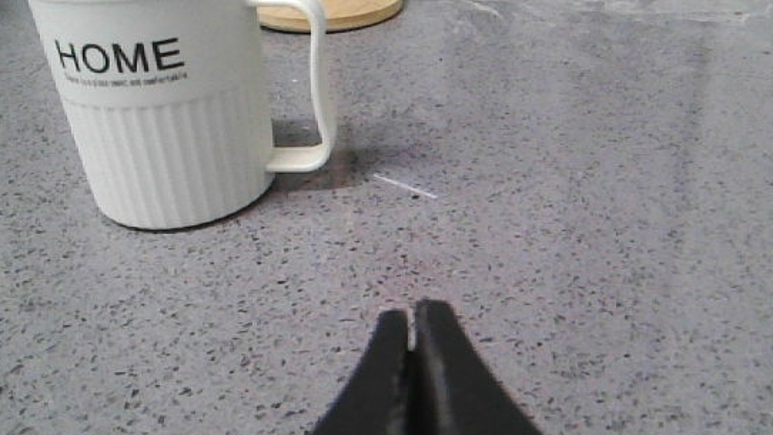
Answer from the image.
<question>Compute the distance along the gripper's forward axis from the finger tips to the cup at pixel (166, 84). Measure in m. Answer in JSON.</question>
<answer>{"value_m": 0.141}</answer>
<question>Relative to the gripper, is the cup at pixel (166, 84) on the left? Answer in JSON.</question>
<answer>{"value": true}</answer>
